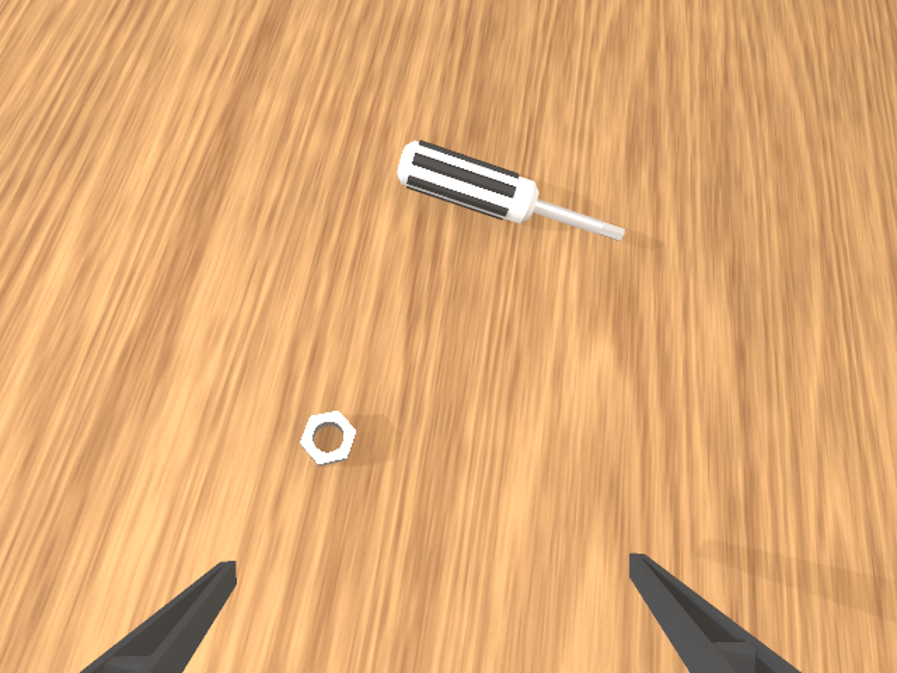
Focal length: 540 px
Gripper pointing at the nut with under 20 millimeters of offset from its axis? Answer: No.
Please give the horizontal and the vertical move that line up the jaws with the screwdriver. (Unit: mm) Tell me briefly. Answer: Go 21 millimeters right and 94 millimeters up.
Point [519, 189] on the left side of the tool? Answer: No.
